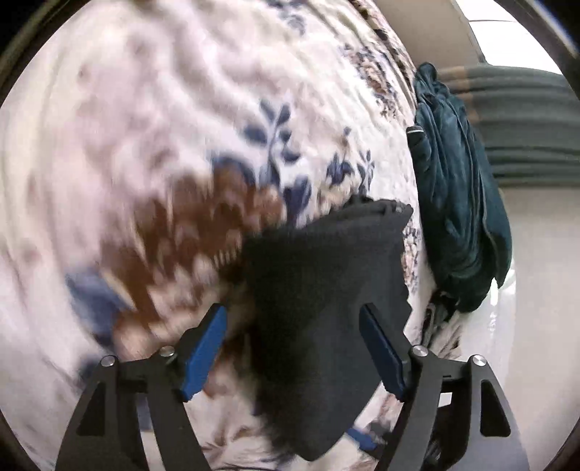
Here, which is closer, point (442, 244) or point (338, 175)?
point (338, 175)

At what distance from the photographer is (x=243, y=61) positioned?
137mm

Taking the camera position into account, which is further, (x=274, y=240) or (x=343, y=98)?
(x=343, y=98)

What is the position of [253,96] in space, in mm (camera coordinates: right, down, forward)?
(-31, -121, 147)

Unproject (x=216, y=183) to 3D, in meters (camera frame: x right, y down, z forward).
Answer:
(-0.046, -0.038, 0.127)

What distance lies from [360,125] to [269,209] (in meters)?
0.204

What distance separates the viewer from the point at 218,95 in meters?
0.127

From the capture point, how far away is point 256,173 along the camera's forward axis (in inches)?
5.86

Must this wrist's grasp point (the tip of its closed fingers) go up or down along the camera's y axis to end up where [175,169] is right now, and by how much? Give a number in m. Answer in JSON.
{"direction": "up", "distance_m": 0.079}

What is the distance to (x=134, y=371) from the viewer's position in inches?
2.38

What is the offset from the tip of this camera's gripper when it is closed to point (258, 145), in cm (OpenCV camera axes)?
(-2.4, -10.9, 1.9)

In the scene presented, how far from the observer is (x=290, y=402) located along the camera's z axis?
137 mm

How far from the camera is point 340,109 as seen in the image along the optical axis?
22.6 centimetres

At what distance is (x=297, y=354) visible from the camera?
13.8 centimetres

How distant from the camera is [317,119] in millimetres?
195

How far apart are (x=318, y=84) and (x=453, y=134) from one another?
57.0 cm

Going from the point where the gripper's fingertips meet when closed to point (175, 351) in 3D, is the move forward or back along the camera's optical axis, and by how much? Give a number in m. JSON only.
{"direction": "back", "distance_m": 0.053}

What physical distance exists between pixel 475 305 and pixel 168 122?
1073 mm

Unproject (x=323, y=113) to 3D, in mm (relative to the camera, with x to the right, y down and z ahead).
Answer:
(33, -139, 202)

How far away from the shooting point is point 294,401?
0.137 meters

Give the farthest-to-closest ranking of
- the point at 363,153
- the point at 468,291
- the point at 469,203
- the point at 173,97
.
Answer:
the point at 468,291
the point at 469,203
the point at 363,153
the point at 173,97

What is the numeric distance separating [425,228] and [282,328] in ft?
1.738

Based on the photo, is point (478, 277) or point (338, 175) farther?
point (478, 277)

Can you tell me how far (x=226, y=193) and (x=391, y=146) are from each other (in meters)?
0.341

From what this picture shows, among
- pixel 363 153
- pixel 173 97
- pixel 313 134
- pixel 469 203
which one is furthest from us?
pixel 469 203

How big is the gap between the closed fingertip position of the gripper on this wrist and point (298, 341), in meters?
0.029

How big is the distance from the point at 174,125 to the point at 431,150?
0.574 m
